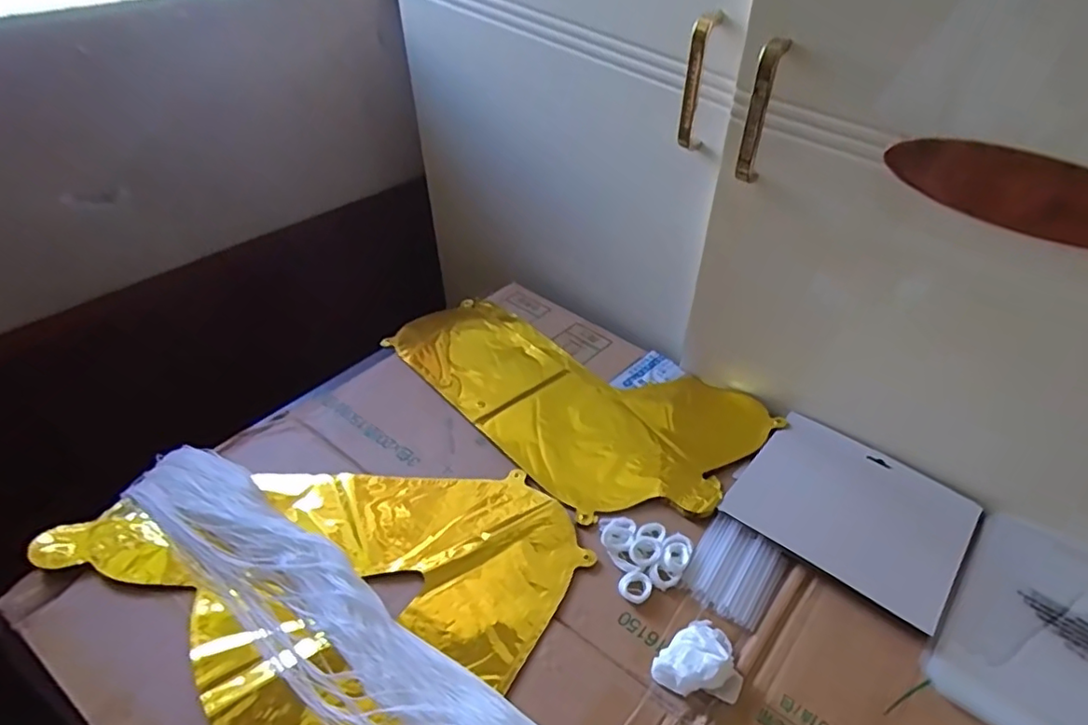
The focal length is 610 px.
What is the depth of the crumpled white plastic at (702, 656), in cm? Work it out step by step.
Opposite edges: (650, 674), (741, 674)
Actual span ≈ 6.6 cm
Span in the image = 741 - 650 = 91 px
Distance from the camera = focal length · actual span / span in the image = 610 · 6.6 / 91 = 44.2 cm
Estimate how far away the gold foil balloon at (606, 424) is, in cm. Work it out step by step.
Opposite edges: (382, 341), (728, 465)
Actual span ≈ 38.4 cm
Span in the image = √((728 - 382)² + (465 - 341)²) = 368 px
Distance from the camera = focal length · actual span / span in the image = 610 · 38.4 / 368 = 63.7 cm
